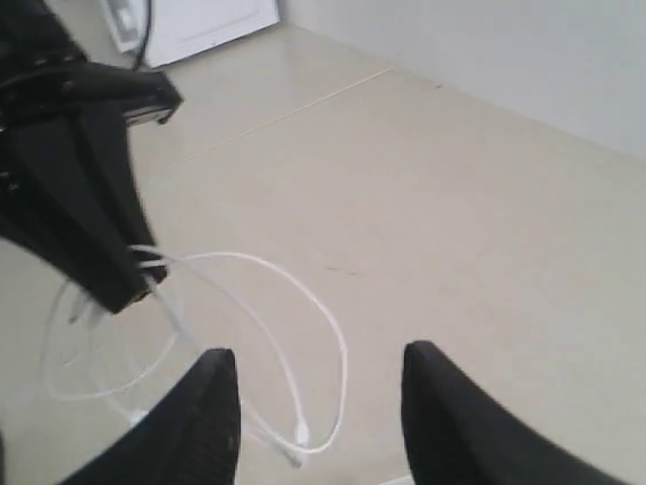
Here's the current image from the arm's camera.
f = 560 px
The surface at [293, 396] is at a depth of 487 millimeters.
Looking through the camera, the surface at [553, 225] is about 591 millimeters away.
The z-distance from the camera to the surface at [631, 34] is 579 millimeters.
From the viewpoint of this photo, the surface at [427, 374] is 100 millimeters away.
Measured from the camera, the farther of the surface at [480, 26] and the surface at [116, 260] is the surface at [480, 26].
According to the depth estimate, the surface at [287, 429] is 464 millimeters from the camera.
